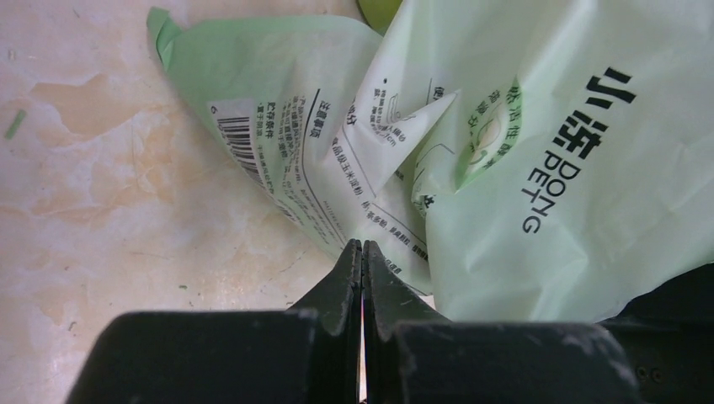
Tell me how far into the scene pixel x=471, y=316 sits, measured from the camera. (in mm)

158

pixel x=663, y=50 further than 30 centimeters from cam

no

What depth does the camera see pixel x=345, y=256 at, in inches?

4.8

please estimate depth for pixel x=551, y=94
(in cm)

13.3

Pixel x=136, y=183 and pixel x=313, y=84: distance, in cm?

12.2

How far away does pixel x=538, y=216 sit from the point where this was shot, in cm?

14.7

